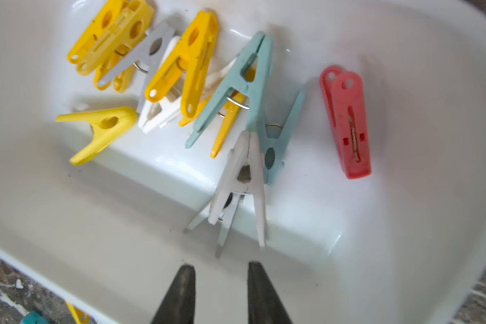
Suppose the red clothespin at pixel 341,84 leans over sideways onto the grey A-shaped plastic clothespin at pixel 146,54. Which side of the red clothespin at pixel 341,84 should be propped, right or left, camera's view?
[A] right
[B] left
Answer: [B] left
Which edge of the image, left or right, is the gripper closer to than the red clothespin at pixel 341,84 is?
[A] right
[B] left
Answer: [B] left
Which side of the frame, right or left, holds the grey A-shaped plastic clothespin at pixel 146,54?
[A] left
[B] right
Answer: [A] left
Going by the picture, should the white storage box at pixel 384,245 be shifted left or right to make it less off-centre?
[A] right
[B] left
Answer: [B] left
